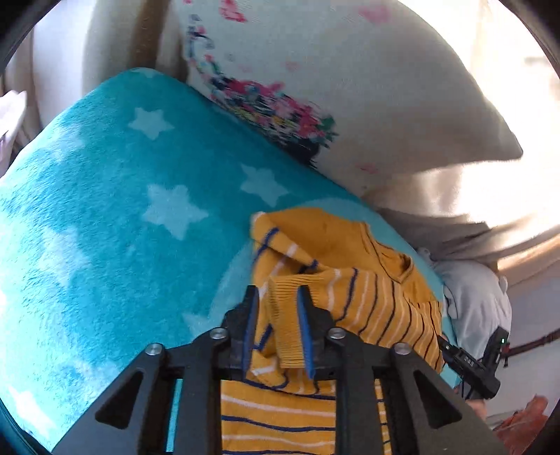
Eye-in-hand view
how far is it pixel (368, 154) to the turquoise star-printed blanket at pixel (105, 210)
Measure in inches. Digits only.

11.2

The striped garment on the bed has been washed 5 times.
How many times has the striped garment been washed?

It has been washed 5 times.

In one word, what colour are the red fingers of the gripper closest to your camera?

Black

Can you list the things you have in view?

I can see a striped shirt, a bed covering, a pillow, black gripper fingers and another gripper at the right edge.

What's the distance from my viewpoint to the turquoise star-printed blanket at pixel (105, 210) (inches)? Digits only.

5.8

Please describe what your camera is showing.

A black gripper is over a yellow striped garment lying on a blue star-patterned bed, with a floral pillow behind it and another gripper reaching in from the right.

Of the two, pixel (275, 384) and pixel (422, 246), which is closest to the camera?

pixel (275, 384)

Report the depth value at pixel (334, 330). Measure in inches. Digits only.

3.1

